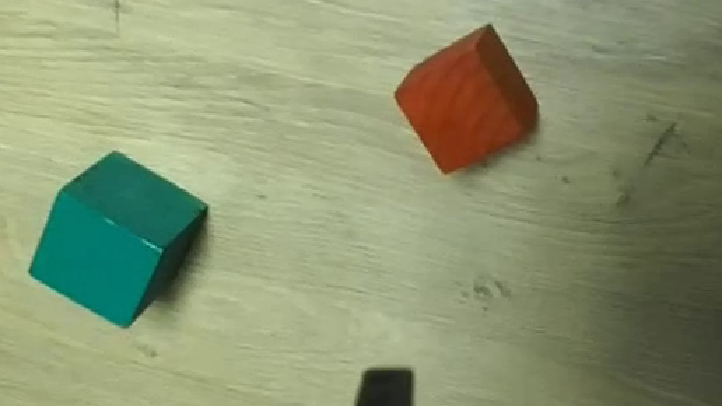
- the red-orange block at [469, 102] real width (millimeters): 49
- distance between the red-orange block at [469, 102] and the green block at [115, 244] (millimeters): 169
